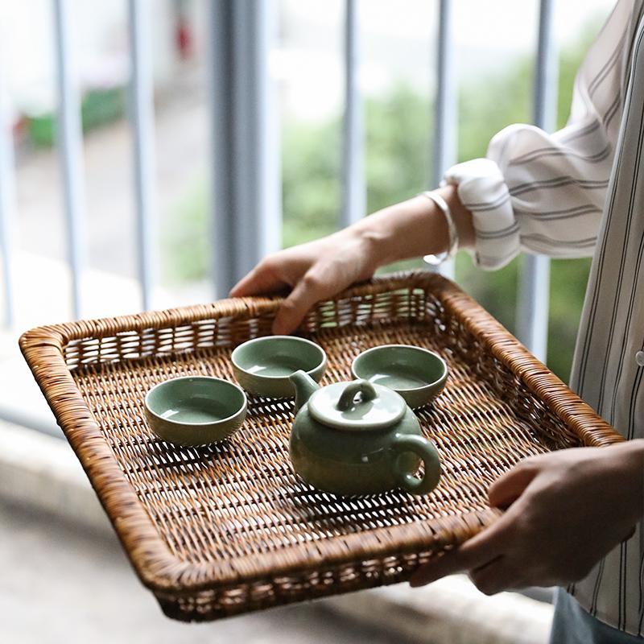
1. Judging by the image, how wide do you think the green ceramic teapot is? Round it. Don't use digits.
eleven centimetres
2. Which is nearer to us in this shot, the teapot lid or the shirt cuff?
the teapot lid
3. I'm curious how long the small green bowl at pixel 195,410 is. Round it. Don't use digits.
seven centimetres
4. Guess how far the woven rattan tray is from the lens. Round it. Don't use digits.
one hundred five centimetres
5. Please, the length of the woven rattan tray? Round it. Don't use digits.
thirty-eight centimetres
